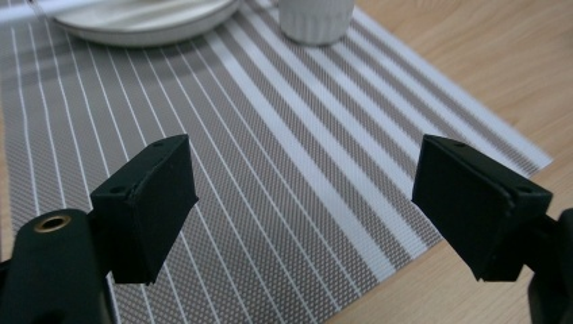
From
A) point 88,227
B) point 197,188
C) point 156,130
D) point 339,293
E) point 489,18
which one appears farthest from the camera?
point 489,18

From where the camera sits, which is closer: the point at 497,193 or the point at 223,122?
the point at 497,193

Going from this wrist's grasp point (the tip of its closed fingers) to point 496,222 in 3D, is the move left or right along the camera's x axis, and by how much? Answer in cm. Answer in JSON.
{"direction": "right", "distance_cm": 4.7}

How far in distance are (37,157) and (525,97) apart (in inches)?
13.65

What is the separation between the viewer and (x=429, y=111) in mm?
213

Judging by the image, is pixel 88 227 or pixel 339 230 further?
pixel 339 230

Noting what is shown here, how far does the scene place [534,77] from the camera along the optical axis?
0.789 ft

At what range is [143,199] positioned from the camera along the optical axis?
0.072m

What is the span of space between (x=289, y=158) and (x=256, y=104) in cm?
5.3

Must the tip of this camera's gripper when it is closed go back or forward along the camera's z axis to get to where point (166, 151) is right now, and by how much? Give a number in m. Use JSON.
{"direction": "back", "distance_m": 0.019}

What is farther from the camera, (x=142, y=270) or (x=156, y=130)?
(x=156, y=130)

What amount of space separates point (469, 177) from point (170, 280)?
136 mm

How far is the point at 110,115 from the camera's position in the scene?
0.201m

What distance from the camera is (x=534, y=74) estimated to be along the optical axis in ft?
0.794

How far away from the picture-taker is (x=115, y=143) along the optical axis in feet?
0.619

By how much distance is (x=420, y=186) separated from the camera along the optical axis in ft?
0.335

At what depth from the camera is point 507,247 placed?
2.81 inches

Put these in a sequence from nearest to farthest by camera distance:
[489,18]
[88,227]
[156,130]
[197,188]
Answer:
1. [88,227]
2. [197,188]
3. [156,130]
4. [489,18]

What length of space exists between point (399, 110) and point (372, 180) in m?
0.067

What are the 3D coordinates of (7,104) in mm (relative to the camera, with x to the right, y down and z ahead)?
(-195, -40, 203)

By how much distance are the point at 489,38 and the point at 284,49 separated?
0.630 ft

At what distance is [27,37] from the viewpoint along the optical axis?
0.245 m

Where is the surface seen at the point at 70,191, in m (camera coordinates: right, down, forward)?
(-0.125, 0.017, 0.169)

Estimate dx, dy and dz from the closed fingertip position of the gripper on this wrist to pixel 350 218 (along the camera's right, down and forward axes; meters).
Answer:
(0.031, 0.036, 0.058)

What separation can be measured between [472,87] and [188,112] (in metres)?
0.218

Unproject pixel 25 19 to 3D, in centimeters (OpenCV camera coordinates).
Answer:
(-22.2, -12.1, 24.8)

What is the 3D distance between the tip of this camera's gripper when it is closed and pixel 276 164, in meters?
0.077
